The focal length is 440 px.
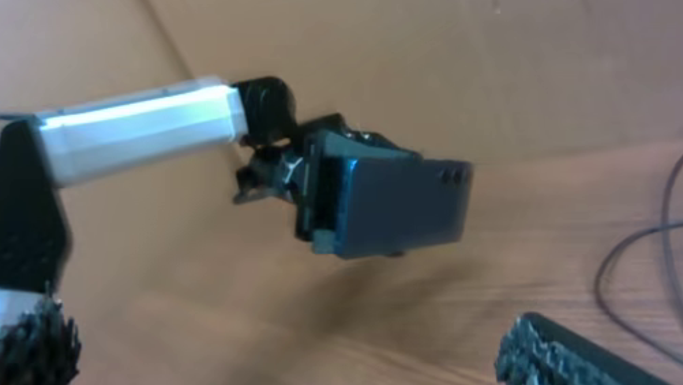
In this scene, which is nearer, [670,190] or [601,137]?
[670,190]

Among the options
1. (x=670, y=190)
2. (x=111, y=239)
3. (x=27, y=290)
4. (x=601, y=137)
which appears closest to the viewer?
(x=27, y=290)

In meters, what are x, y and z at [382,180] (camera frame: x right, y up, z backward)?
(0.032, 0.009, -0.356)

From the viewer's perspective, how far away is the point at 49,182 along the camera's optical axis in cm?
31.7

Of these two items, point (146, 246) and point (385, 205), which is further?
point (146, 246)

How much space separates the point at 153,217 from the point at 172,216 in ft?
0.160

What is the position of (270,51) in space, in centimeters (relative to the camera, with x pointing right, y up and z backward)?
(-14.0, 27.8, -85.0)

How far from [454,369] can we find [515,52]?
41.9cm

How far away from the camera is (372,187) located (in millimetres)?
353

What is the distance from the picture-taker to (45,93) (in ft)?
2.800

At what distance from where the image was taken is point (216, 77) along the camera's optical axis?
3.254 ft

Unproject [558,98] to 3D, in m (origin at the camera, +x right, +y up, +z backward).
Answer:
(0.292, 0.127, -0.620)

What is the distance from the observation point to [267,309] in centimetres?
65.3

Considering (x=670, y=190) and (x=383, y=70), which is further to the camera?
(x=383, y=70)

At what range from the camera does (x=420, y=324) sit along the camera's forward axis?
0.494 metres

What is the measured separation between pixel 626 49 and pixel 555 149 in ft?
0.525

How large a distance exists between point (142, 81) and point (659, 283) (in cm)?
100.9

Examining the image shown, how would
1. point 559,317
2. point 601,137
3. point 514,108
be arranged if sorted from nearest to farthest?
point 559,317, point 601,137, point 514,108

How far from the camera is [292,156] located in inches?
16.48

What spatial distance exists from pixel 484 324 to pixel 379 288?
0.151 metres

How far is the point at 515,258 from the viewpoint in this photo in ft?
1.678

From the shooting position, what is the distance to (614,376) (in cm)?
7.3

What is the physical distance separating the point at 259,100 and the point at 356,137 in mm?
116
